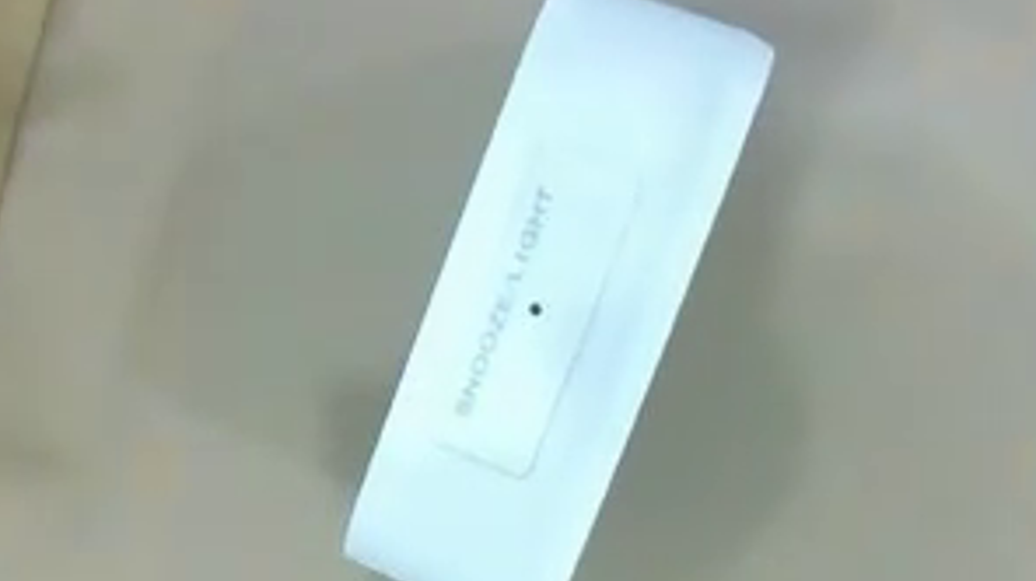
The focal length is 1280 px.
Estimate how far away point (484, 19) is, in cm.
31.6
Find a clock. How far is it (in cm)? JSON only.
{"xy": [561, 306], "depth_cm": 24.9}
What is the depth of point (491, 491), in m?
0.256
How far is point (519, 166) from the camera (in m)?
0.248
